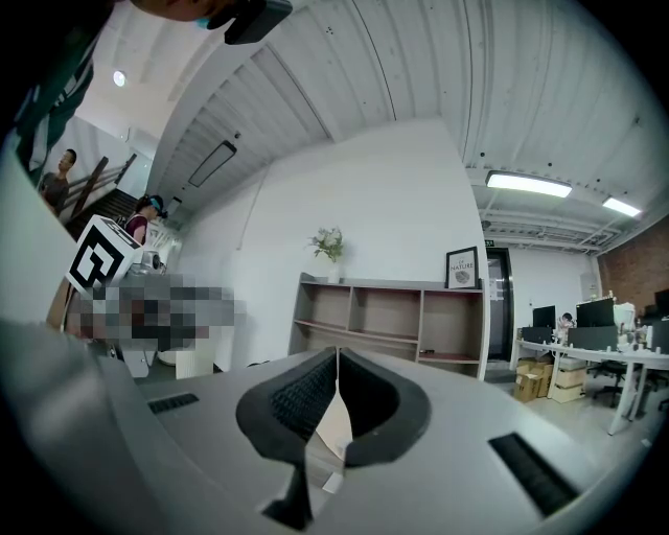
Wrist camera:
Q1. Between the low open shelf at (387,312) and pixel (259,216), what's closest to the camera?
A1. low open shelf at (387,312)

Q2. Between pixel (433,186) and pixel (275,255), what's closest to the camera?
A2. pixel (433,186)

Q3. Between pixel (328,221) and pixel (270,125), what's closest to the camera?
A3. pixel (328,221)

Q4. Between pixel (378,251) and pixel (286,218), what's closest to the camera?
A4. pixel (378,251)

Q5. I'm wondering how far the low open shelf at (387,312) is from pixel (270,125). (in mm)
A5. 2220

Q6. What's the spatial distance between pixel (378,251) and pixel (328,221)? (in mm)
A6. 448

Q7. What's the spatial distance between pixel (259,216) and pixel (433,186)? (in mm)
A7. 1601

